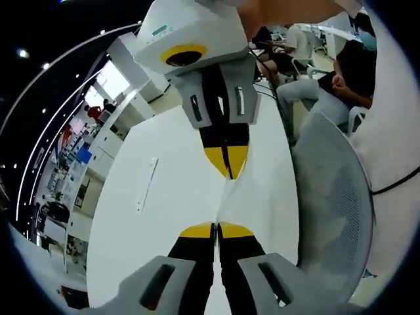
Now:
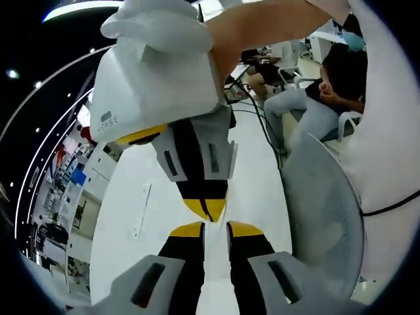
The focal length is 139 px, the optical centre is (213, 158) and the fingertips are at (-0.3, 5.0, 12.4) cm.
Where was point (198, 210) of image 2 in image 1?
[218, 162]
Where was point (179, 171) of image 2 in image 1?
[204, 116]
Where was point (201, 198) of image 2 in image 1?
[223, 146]
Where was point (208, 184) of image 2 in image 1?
[232, 128]
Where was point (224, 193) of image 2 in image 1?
[247, 141]
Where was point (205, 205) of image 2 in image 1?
[227, 154]
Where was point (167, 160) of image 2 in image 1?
[193, 105]
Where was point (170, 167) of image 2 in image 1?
[195, 112]
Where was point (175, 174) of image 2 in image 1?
[199, 120]
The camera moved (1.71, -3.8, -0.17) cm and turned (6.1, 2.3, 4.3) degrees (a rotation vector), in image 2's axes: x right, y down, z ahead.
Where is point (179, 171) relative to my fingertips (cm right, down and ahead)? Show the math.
Same point in image 1: (204, 116)
Lens distortion: small
Corrected for the turn = (204, 116) rotated by (-6.1, -2.3, -4.3) degrees = (196, 133)
Parallax in y = 133 - 171 = -38 px
Pixels from centre = 133 - 158 = -25 px
Depth = (focal length * move down - pixels from centre * move ahead) / parallax = (139 * (-3.8) - (-25) * (-0.17)) / (-38) = (-528.2 - 4.25) / (-38) = -532.45 / (-38) = 14.0 cm
Right of the camera = (x - centre x) * depth / focal length = (179 - 213) * 14.0 / 139 = -3.4 cm
Down from the camera = (y - centre y) * depth / focal length = (171 - 158) * 14.0 / 139 = 1.3 cm
From the fingertips = (right, down, depth) - fingertips = (-3.4, 1.3, 14.0) - (-0.3, 5.0, 12.4) = (-3.1, -3.7, 1.6) cm
Between the fingers? no
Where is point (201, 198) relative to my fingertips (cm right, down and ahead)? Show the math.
Same point in image 1: (223, 146)
Lens distortion: small
Corrected for the turn = (223, 146) rotated by (-6.1, -2.3, -4.3) degrees = (217, 160)
Parallax in y = 160 - 198 = -38 px
Pixels from centre = 160 - 158 = 2 px
Depth = (focal length * move down - pixels from centre * move ahead) / parallax = (139 * (-3.8) - 2 * (-0.17)) / (-38) = (-528.2 - (-0.34)) / (-38) = -527.86 / (-38) = 13.9 cm
Right of the camera = (x - centre x) * depth / focal length = (201 - 213) * 13.9 / 139 = -1.2 cm
Down from the camera = (y - centre y) * depth / focal length = (198 - 158) * 13.9 / 139 = 4.0 cm
From the fingertips = (right, down, depth) - fingertips = (-1.2, 4.0, 13.9) - (-0.3, 5.0, 12.4) = (-0.9, -1.0, 1.5) cm
Between the fingers? maybe
